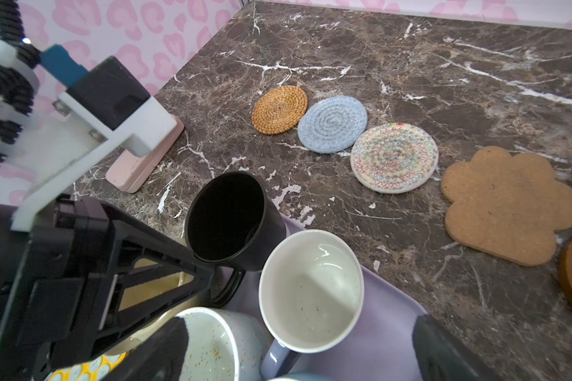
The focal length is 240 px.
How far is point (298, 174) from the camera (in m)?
0.350
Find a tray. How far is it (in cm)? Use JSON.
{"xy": [371, 362], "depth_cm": 22.3}
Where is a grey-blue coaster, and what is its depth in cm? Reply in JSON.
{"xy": [331, 126], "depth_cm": 36.3}
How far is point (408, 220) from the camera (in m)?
0.274
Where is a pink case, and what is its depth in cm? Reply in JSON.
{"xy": [131, 169], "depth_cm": 42.7}
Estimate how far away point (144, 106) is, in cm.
13.8
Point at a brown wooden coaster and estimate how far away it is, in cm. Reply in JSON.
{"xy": [278, 112], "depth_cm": 41.5}
